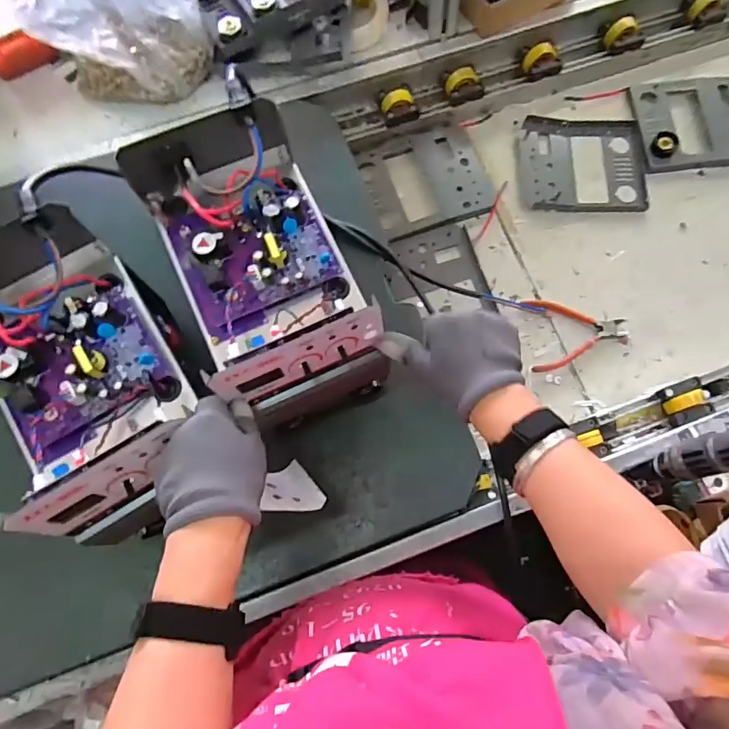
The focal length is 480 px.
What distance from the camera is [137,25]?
0.65 m

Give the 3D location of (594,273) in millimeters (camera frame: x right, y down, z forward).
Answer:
(336, -130, 689)

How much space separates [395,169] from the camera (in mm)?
752

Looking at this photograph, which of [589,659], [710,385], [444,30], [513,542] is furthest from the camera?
[444,30]

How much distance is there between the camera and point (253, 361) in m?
0.39

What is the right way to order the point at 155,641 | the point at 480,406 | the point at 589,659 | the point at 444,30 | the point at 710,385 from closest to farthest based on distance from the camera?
the point at 589,659, the point at 155,641, the point at 480,406, the point at 710,385, the point at 444,30

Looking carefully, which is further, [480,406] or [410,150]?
[410,150]

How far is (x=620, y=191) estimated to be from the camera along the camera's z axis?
2.371 feet

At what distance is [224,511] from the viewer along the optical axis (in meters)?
0.35

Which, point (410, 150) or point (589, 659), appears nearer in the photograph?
point (589, 659)

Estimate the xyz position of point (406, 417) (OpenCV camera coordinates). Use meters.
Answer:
(0.050, 0.063, 0.554)

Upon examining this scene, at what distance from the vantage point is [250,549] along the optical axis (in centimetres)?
52.5

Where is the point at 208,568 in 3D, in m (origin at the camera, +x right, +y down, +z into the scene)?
(-0.104, 0.138, 0.324)

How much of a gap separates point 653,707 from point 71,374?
0.47 meters

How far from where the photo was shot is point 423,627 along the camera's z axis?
36.0 centimetres

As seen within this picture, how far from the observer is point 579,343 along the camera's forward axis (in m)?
0.65

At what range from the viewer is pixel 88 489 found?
382 millimetres

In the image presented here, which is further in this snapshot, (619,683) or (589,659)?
(589,659)

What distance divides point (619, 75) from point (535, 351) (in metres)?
0.47

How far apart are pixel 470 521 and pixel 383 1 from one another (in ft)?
2.39

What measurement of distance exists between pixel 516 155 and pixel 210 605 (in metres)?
0.73

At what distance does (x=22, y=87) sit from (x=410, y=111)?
1.771ft

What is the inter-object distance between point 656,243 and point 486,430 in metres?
0.52
